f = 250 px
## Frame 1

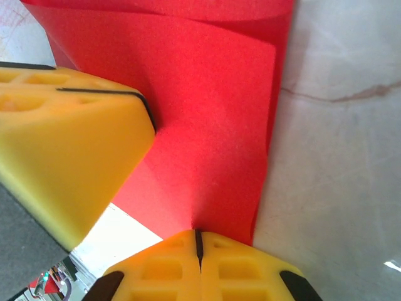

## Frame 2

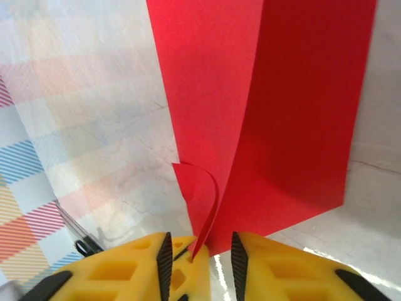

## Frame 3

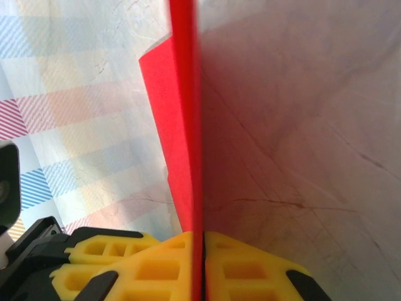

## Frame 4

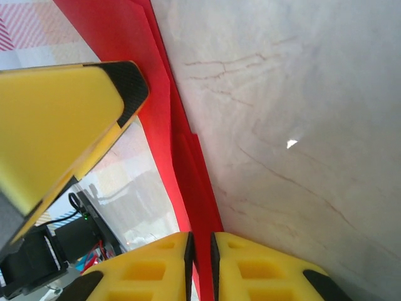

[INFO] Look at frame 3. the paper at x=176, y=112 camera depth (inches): 3.7
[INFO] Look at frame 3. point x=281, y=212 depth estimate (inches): 3.0
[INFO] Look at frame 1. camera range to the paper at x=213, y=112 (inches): 2.4
